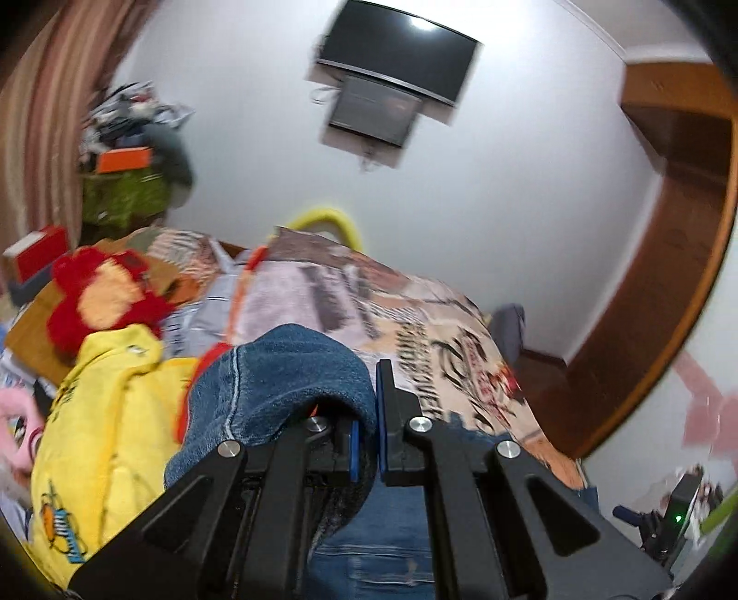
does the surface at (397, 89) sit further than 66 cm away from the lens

Yes.

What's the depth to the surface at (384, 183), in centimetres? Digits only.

136.5

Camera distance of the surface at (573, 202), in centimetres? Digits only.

138.2

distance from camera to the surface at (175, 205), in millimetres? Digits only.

1355

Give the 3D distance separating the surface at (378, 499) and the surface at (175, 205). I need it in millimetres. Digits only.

1781

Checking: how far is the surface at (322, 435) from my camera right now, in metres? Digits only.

0.076

